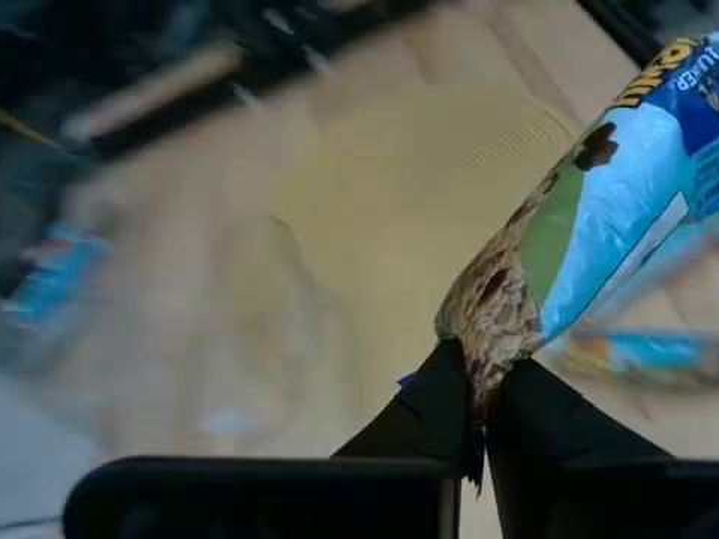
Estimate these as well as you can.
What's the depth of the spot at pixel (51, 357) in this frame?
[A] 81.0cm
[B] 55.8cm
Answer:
B
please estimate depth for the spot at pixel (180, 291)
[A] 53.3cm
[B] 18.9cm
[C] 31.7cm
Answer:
A
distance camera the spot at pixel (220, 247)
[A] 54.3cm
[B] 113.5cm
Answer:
A
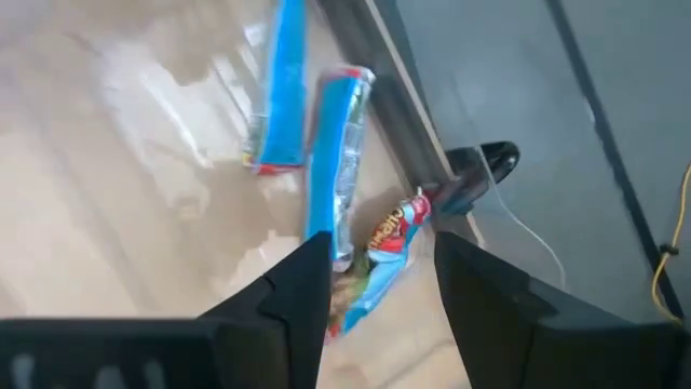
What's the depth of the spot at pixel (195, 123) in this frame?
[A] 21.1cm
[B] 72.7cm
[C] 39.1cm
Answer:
A
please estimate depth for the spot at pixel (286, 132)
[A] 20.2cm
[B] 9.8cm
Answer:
A
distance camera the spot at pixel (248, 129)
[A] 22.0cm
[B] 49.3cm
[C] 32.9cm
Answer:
A
